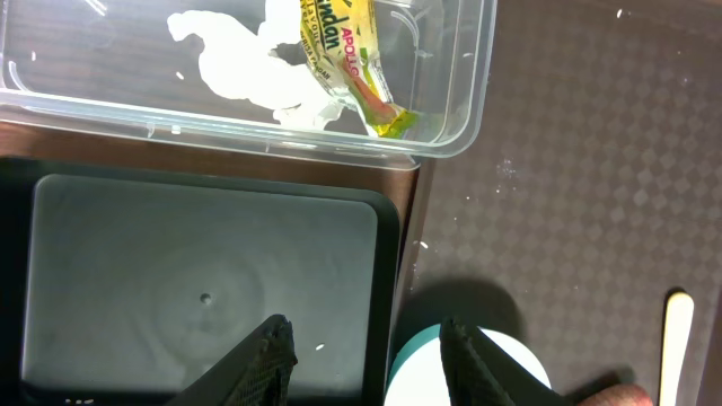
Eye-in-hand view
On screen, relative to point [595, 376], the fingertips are higher.
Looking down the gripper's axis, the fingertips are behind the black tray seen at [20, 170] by 0.152 meters.
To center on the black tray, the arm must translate left.
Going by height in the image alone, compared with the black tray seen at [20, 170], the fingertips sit lower.
